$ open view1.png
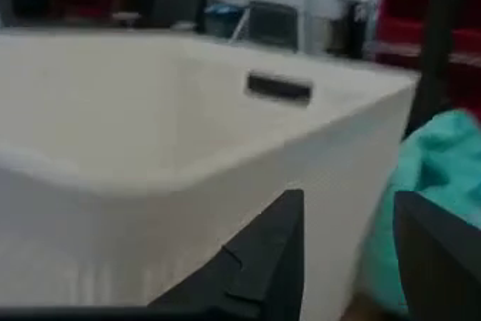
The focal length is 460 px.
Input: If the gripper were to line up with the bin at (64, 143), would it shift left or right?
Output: left
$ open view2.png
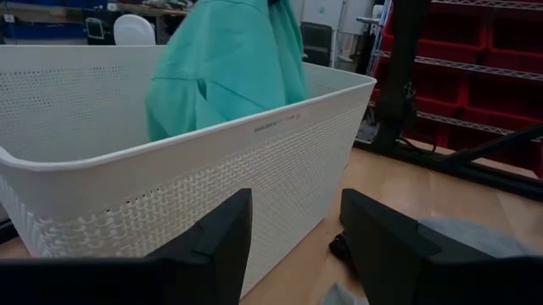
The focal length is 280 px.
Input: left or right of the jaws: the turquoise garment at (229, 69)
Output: left
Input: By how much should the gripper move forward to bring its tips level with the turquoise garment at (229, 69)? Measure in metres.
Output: 0.163
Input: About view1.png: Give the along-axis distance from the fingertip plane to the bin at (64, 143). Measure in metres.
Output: 0.309
